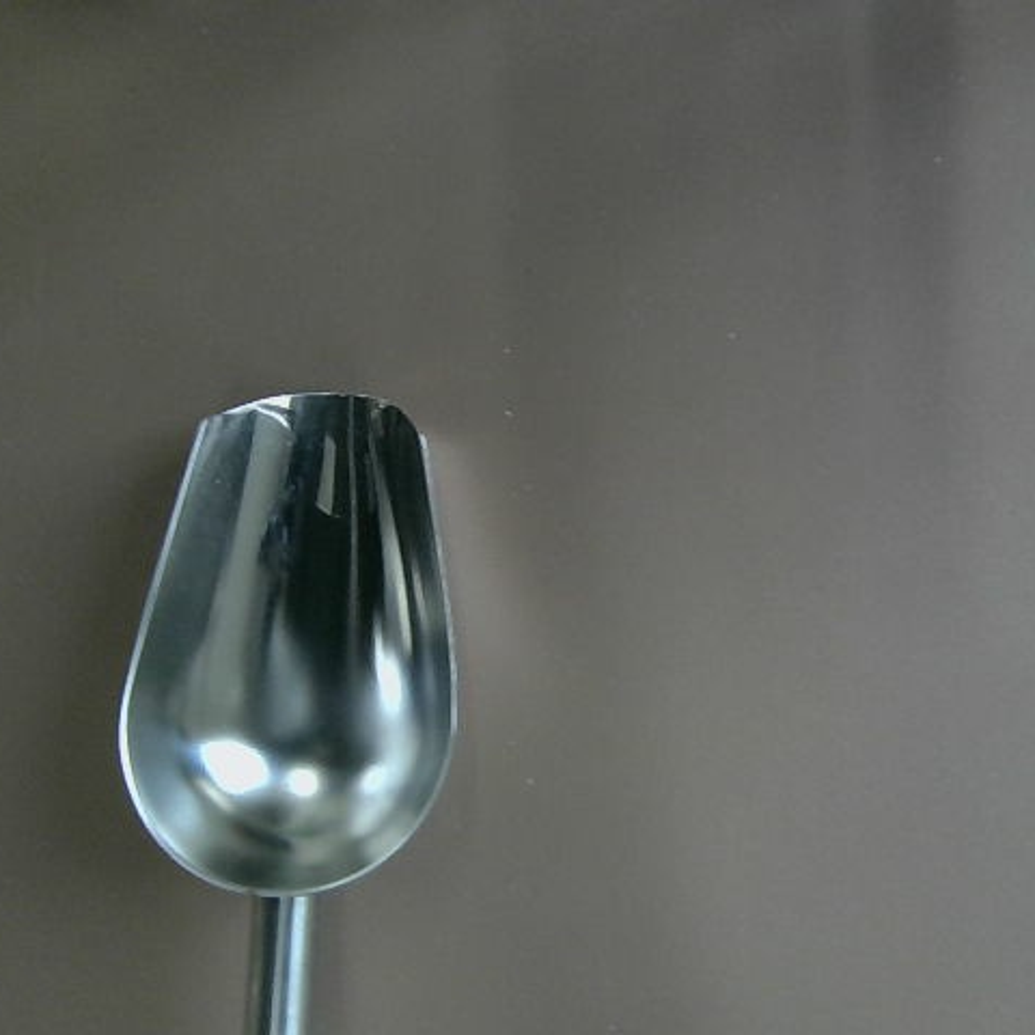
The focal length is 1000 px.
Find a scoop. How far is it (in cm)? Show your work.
Position in the image: (290, 671)
Endpoints: (127, 672), (450, 749)
Size in pixels = √((450 − 127)² + (749 − 672)²) = 332 px
True size ≈ 10.0 cm
Depth = focal length × true size ÷ size in pixels = 1000 × 10.0 ÷ 332 = 30.1 cm
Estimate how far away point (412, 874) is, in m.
0.328
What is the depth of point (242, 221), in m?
0.321
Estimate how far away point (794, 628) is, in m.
0.315
